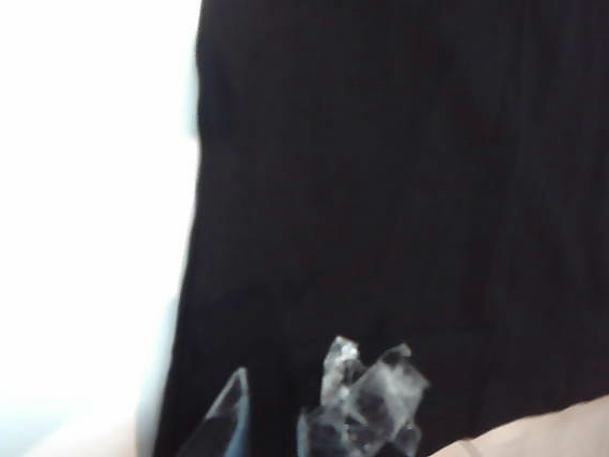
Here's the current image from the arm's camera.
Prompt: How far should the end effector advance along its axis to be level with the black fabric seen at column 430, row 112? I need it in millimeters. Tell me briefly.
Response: 101 mm or so.

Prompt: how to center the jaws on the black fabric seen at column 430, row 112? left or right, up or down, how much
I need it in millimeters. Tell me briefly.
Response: 45 mm right and 23 mm up.

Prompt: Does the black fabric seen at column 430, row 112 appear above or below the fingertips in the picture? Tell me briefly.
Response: In the picture, the black fabric seen at column 430, row 112 is above the fingertips.

